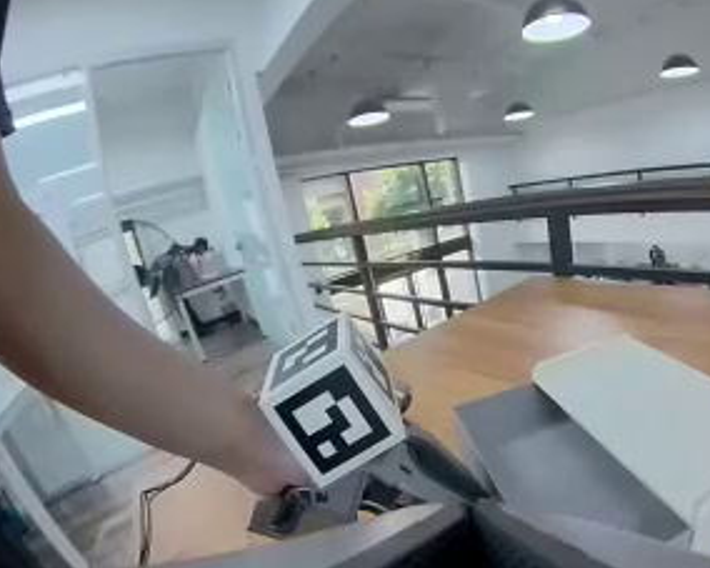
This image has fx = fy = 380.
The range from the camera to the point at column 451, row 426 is 47.9 cm.
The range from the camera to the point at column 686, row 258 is 370.0 cm.
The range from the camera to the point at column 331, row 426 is 21.4 cm.
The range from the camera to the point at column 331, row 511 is 22.1 cm.
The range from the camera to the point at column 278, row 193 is 282.8 cm.
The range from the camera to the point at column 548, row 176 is 583.5 cm.
